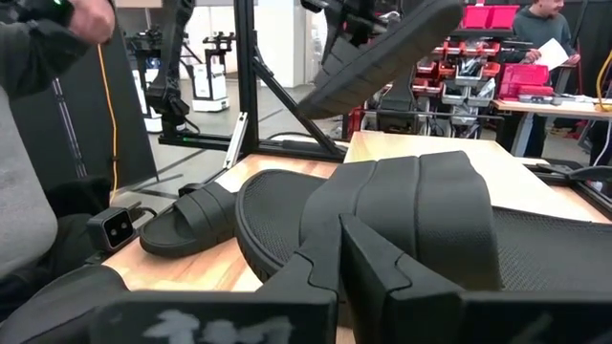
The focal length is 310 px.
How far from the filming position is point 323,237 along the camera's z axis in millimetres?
82

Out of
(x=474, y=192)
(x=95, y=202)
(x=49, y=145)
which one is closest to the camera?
(x=474, y=192)

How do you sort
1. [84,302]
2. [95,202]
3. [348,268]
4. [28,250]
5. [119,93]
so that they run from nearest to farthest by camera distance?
[348,268] → [84,302] → [28,250] → [95,202] → [119,93]

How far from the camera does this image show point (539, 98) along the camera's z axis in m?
1.827

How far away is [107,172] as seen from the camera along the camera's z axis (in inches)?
80.98

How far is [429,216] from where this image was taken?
0.114 metres

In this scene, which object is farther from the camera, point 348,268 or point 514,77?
point 514,77

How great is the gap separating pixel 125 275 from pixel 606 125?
107.31 inches

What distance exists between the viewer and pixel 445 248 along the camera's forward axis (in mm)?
111

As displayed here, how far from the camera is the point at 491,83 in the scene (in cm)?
181.9

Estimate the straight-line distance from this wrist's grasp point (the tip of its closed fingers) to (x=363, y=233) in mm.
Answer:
24

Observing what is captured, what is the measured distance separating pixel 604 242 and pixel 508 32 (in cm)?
203.2

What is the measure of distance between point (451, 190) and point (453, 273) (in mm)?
31

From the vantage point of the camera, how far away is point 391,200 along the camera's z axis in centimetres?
12.3

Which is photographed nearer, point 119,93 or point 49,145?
point 49,145

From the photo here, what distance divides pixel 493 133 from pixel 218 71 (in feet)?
10.190

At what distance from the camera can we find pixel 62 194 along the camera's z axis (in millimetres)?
864

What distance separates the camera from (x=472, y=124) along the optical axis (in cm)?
189.6

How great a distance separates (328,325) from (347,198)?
3.82 inches

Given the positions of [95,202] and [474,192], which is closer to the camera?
[474,192]

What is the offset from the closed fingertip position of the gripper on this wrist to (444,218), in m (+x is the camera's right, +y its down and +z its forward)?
(0.040, -0.002, 0.003)

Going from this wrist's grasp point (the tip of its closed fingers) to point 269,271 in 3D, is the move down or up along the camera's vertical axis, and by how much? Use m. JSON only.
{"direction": "down", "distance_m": 0.028}

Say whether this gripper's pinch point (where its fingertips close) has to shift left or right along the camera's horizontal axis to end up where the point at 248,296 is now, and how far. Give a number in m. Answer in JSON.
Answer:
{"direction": "left", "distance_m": 0.017}

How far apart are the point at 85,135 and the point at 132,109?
0.354 m

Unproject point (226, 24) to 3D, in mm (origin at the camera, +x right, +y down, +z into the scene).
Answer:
(-1066, -1947, 4022)

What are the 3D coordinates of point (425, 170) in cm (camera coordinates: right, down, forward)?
(5.3, -0.1, 13.8)

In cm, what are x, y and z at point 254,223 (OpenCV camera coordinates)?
(-2.9, 2.8, 17.0)
